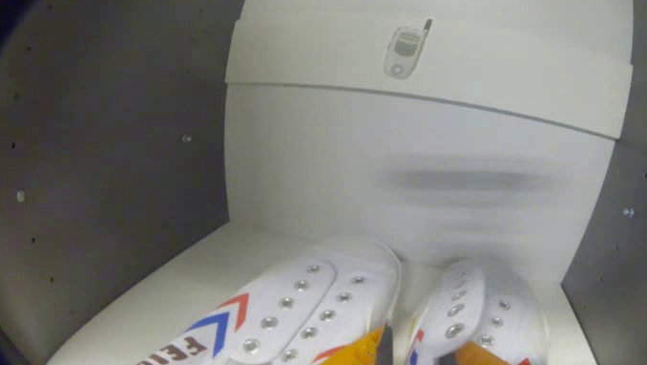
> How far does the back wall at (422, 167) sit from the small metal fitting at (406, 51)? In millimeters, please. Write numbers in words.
one hundred five millimetres
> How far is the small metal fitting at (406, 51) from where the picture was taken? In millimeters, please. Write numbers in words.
two hundred twelve millimetres
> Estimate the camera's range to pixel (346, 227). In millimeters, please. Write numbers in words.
two hundred seventy-eight millimetres
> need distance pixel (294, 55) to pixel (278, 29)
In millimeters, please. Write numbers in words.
thirty-eight millimetres
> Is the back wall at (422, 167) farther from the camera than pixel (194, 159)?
no
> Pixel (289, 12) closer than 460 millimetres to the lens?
yes
